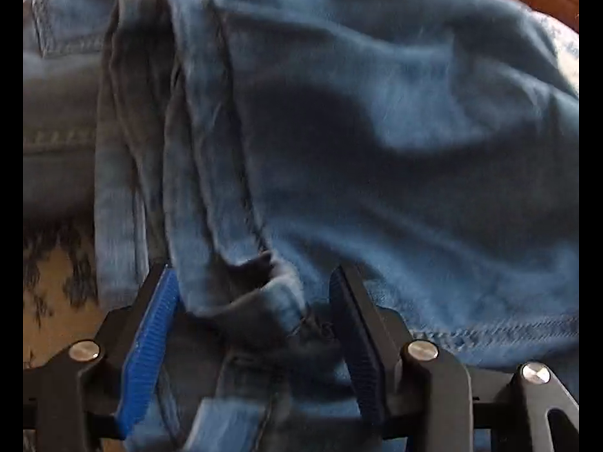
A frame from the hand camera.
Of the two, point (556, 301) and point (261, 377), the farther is point (556, 301).
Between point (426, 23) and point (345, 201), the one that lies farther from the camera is point (426, 23).
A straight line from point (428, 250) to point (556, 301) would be 0.07 m long.
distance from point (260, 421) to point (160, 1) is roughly 0.16 m
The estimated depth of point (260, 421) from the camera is 0.11 m.
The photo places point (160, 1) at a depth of 0.13 m.
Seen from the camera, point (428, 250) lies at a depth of 0.14 m.
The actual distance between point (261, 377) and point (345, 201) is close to 0.07 m.
